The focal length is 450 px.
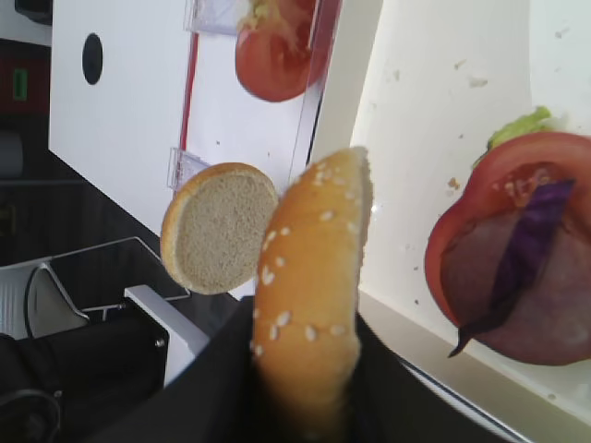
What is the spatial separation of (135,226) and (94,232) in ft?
1.552

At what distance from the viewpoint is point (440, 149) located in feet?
0.770

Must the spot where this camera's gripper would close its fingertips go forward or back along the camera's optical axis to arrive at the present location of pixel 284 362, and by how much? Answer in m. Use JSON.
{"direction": "back", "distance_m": 0.041}

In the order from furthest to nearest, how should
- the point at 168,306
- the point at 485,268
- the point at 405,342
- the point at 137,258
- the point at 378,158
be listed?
the point at 137,258 > the point at 168,306 > the point at 378,158 > the point at 405,342 > the point at 485,268

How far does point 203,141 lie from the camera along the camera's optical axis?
392 mm

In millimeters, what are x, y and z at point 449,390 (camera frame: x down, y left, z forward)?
(87, -72, 216)

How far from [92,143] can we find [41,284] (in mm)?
1327

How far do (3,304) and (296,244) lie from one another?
1975mm

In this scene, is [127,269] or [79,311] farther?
[127,269]

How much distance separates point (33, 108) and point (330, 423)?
1736mm

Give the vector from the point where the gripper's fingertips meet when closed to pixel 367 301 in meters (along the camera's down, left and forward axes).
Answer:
(0.023, -0.042, 0.152)

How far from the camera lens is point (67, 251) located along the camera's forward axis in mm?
2676

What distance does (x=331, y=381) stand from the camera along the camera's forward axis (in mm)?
77

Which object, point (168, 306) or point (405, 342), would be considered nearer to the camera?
point (405, 342)

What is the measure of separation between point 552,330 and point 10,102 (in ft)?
5.548

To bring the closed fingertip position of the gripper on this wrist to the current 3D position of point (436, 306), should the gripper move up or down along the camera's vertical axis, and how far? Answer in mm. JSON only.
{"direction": "down", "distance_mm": 20}

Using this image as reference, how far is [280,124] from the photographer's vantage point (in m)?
0.323

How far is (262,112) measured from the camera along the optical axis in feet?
1.101

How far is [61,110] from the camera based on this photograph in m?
0.627

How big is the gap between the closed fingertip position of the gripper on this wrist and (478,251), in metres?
0.098

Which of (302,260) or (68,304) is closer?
(302,260)

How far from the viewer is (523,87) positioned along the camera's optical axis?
8.08 inches

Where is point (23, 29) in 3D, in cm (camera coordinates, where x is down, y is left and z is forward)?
(-48.8, 75.3, 124.7)

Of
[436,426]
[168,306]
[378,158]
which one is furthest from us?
[168,306]

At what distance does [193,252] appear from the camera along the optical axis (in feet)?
0.902

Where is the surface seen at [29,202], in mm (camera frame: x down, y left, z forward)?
(-36, 1865, 3156)

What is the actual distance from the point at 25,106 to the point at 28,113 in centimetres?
2.4
